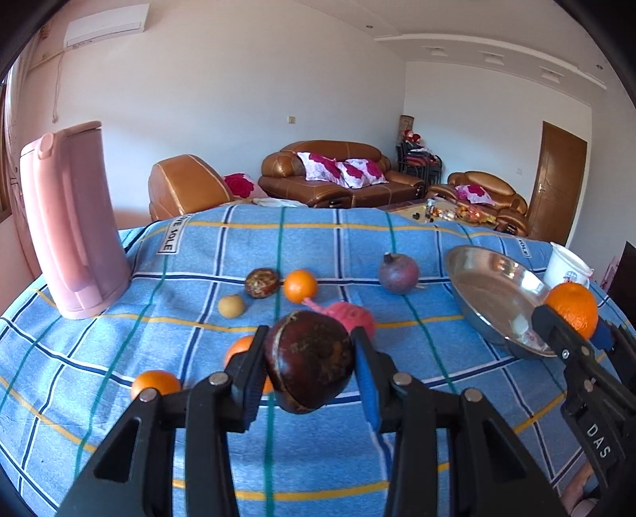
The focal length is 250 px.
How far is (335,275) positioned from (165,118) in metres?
2.289

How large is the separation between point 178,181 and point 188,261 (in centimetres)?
97.7

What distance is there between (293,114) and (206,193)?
2010 millimetres

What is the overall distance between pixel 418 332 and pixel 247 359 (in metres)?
0.202

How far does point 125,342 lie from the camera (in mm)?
185

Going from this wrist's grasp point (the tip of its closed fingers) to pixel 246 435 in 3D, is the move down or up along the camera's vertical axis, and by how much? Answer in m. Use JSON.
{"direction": "down", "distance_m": 0.080}

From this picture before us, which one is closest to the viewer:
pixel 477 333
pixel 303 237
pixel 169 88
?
pixel 477 333

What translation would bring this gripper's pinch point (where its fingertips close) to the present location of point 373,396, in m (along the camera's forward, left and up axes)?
(-0.057, -0.022, -0.008)

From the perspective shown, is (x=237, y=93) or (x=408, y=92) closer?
(x=237, y=93)

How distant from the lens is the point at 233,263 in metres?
0.302

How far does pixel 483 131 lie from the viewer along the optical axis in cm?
272.7

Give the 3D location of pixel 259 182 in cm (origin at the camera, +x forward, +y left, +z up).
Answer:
(245.7, 55.0, 95.9)

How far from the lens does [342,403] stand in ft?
0.548

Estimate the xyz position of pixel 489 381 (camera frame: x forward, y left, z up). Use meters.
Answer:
(0.172, -0.174, -0.107)

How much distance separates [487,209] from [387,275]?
10.575 feet

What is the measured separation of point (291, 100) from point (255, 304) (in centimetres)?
285.0

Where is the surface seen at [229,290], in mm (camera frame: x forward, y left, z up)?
(278, 97, -23)

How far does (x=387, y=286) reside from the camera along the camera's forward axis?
0.282 metres

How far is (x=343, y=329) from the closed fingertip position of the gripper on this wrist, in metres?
0.029

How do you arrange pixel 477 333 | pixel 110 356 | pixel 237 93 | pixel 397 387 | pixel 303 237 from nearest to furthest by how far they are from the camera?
pixel 397 387 → pixel 110 356 → pixel 477 333 → pixel 303 237 → pixel 237 93

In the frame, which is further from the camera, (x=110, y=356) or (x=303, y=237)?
(x=303, y=237)

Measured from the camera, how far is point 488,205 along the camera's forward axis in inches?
101.86

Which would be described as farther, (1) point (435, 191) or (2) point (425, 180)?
(2) point (425, 180)

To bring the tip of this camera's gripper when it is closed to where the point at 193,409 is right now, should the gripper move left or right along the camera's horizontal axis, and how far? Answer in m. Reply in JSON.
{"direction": "left", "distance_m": 0.035}

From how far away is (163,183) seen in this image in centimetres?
105.4

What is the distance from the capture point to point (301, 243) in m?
0.317

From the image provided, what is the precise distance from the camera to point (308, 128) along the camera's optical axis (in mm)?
2614
